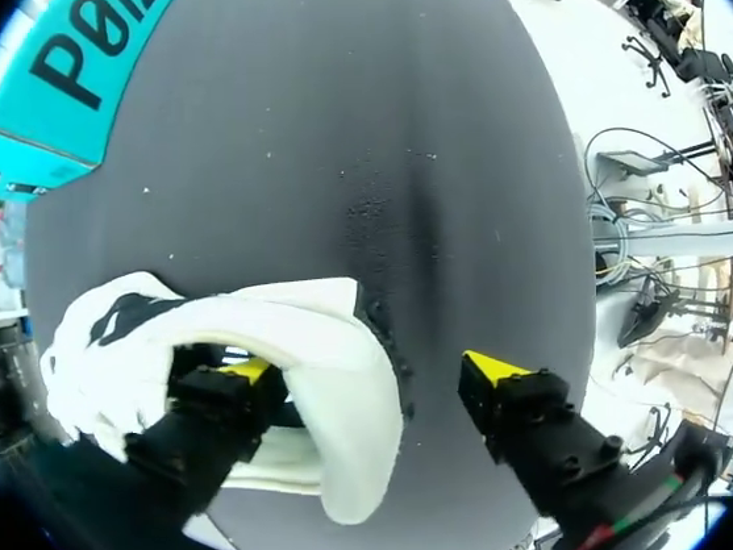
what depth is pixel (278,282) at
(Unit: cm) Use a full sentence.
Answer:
The camera sees pixel (278,282) at a depth of 16.5 cm.
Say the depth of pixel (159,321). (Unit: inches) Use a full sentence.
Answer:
From where the picture was taken, pixel (159,321) is about 3.0 in away.
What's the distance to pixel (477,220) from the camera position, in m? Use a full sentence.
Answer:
Pixel (477,220) has a depth from the camera of 0.167 m.
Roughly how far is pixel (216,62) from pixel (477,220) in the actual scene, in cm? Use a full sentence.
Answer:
The vector from pixel (216,62) to pixel (477,220) has a length of 24.1 cm.
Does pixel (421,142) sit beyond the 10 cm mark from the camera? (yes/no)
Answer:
yes
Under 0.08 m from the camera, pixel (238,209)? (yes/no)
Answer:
no
